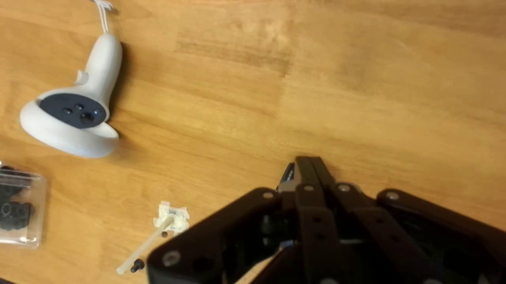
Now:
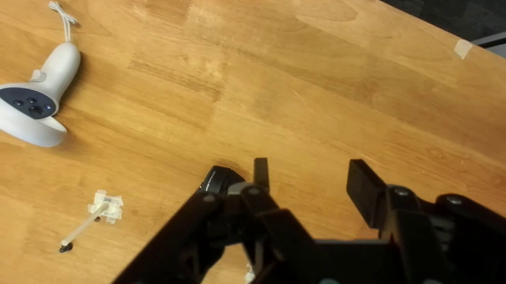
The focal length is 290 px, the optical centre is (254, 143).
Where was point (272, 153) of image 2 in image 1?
[371, 138]
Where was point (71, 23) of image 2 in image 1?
[107, 9]
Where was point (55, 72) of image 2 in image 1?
[96, 70]
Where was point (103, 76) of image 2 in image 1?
[149, 67]
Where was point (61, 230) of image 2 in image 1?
[131, 247]
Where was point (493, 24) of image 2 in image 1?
out of view
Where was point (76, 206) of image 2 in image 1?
[142, 220]
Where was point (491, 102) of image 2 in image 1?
out of view
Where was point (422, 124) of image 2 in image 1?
out of view
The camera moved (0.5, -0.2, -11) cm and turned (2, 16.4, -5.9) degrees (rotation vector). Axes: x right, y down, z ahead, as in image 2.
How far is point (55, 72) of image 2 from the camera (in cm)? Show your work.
In image 1: (96, 70)
Lens distortion: small
Without the rotation = (96, 70) rotated by (-2, -16.4, 5.9) degrees = (-22, 41)
Shift in x = -22 − 55 = -77 px
Pixels from centre = -22 − 254 = -276 px
Depth = (focal length × move right − pixels from centre × move ahead) / shift = (290 × 0.5 − (-276) × (-11)) / (-77) = (145 − 3036) / (-77) = -2891 / (-77) = 37.5 cm
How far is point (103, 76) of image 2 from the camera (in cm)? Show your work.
In image 1: (149, 67)
Lens distortion: small
Without the rotation = (149, 67) rotated by (-2, -16.4, 5.9) degrees = (53, 50)
Shift in x = 53 − 103 = -50 px
Pixels from centre = 53 − 254 = -201 px
Depth = (focal length × move right − pixels from centre × move ahead) / shift = (290 × 0.5 − (-201) × (-11)) / (-50) = (145 − 2211) / (-50) = -2066 / (-50) = 41.3 cm
